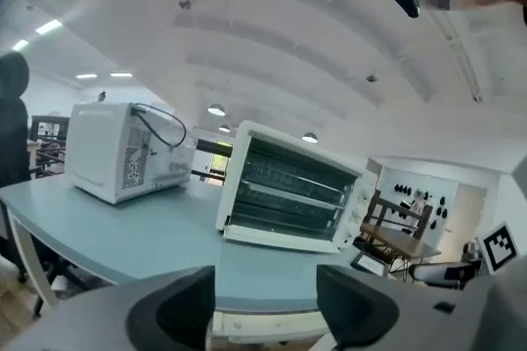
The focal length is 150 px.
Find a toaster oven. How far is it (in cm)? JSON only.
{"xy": [279, 186], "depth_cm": 35.6}
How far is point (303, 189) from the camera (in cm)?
37.4
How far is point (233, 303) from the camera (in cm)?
17.0
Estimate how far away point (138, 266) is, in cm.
16.2
